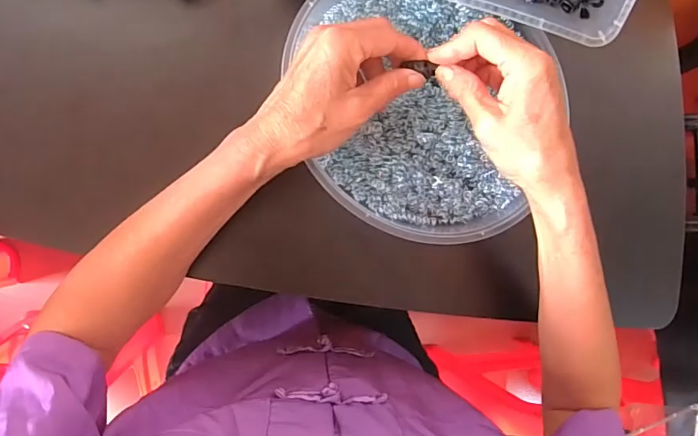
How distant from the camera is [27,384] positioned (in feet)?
0.760

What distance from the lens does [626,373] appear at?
40.14 inches

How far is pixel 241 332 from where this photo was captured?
1.683ft

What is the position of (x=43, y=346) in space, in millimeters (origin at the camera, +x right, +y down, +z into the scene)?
(-187, 83, 255)

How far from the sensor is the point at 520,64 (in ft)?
0.858

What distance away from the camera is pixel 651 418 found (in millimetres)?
767

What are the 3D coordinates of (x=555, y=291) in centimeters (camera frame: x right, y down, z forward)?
(14.3, 5.2, 31.8)

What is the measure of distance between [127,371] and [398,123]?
2.405ft

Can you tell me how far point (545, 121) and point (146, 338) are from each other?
3.045 feet

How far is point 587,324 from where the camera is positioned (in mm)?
306

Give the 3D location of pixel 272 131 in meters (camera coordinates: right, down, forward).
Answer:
(-0.044, -0.050, 0.281)

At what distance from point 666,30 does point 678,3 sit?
25.3cm

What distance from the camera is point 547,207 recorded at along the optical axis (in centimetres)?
28.2

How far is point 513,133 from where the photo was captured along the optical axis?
27.0 cm

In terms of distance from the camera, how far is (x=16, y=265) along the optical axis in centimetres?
98.2
